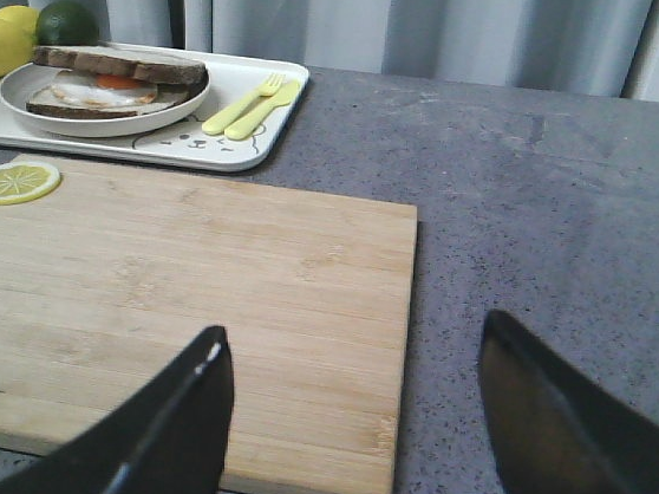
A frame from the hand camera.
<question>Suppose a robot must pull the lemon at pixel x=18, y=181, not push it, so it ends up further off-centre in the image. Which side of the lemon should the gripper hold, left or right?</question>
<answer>left</answer>
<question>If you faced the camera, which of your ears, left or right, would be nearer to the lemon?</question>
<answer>right</answer>
